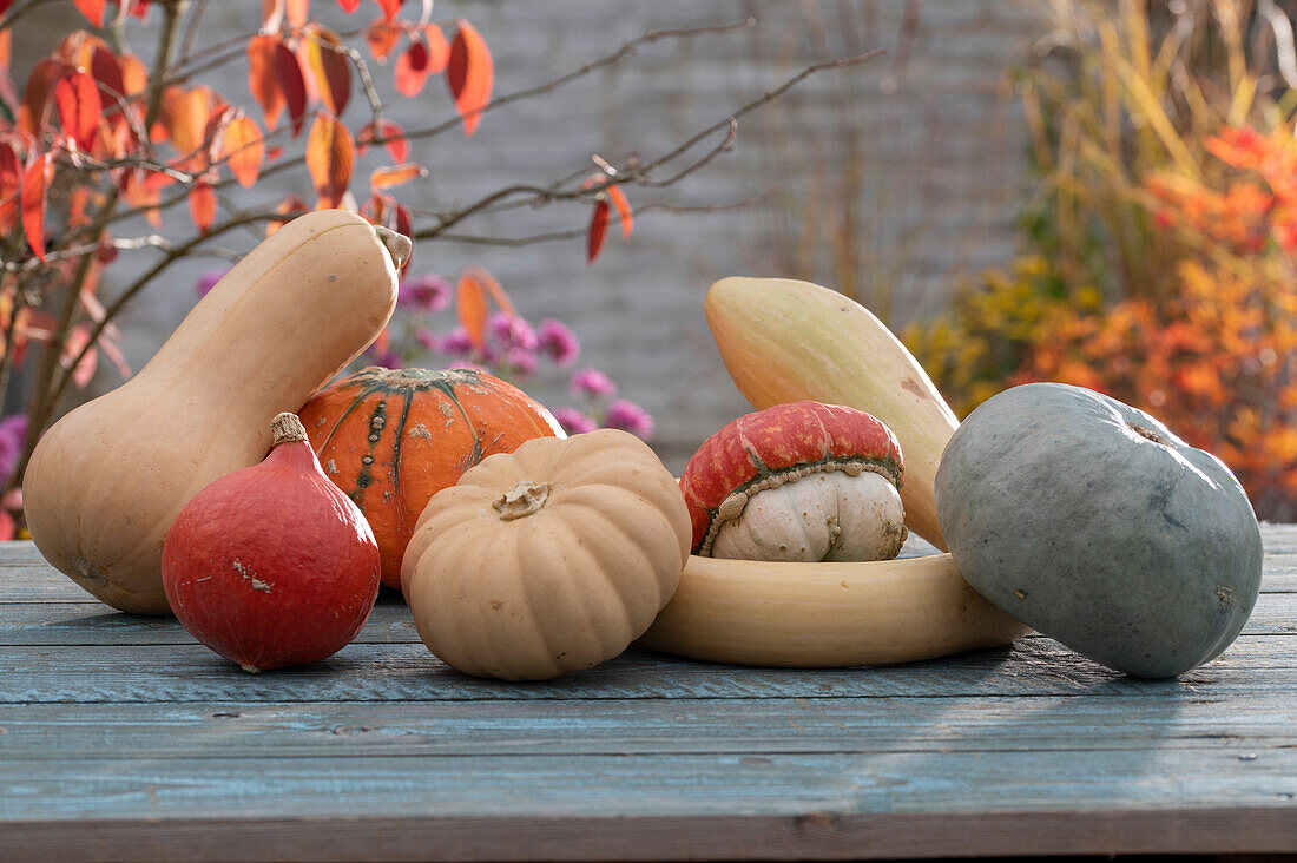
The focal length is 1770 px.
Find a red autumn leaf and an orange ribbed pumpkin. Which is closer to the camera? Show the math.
Red autumn leaf: pixel (469, 74), depth: about 135.1 cm
Orange ribbed pumpkin: pixel (413, 440), depth: about 115.4 cm
Depths: 115.4 < 135.1
Closer to the camera: orange ribbed pumpkin
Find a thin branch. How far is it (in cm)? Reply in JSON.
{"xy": [637, 169], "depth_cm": 136.4}
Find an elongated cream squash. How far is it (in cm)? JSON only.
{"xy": [206, 401], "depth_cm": 111.0}
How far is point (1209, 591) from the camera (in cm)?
93.7
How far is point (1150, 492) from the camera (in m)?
0.942
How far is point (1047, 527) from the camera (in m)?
0.950
